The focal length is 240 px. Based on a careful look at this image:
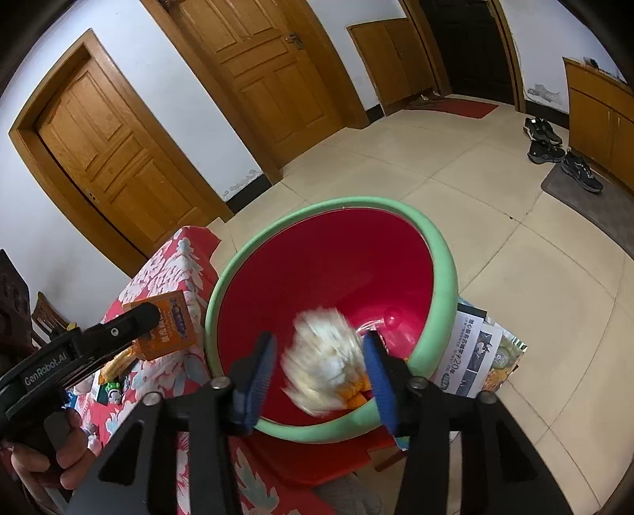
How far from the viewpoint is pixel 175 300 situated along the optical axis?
158mm

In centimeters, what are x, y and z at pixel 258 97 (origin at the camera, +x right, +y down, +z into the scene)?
(-44.4, -134.3, 144.2)

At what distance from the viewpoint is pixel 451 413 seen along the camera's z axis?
6.2 cm

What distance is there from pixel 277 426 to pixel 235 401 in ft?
0.34

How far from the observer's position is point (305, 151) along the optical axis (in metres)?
1.88

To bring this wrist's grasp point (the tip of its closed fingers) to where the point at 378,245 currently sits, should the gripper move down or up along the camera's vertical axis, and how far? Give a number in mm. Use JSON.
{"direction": "up", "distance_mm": 72}

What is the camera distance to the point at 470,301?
618 millimetres

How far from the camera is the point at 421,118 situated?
1.46 meters

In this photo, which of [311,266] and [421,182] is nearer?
[311,266]

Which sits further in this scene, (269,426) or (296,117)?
(296,117)

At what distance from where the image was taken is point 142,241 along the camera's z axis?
167.4cm

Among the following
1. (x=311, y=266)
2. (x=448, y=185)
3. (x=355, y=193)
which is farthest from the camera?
(x=355, y=193)

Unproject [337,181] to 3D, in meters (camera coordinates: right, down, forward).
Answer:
(0.115, -0.551, 1.349)

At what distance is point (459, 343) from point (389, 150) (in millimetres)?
1356

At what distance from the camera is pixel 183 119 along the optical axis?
1140 millimetres

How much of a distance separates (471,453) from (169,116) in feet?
5.85

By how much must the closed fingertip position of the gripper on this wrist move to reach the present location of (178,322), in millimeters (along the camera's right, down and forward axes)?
(-104, -2, 28)

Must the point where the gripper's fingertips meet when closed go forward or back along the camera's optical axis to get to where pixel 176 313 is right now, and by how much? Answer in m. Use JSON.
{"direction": "forward", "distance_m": 0.028}

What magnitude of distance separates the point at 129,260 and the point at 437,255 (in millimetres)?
2127

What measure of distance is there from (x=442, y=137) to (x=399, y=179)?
53.2cm

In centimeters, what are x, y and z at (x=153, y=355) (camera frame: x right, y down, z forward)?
(-11.8, 5.7, 14.0)

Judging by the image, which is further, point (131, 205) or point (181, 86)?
point (131, 205)

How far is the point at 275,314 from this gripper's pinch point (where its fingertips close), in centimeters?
21.0

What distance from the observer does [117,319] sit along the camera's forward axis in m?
0.11

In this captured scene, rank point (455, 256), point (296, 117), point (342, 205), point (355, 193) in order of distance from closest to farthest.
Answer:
point (342, 205)
point (455, 256)
point (355, 193)
point (296, 117)

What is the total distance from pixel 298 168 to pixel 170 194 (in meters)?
1.02

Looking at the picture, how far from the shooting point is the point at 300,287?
0.34 meters
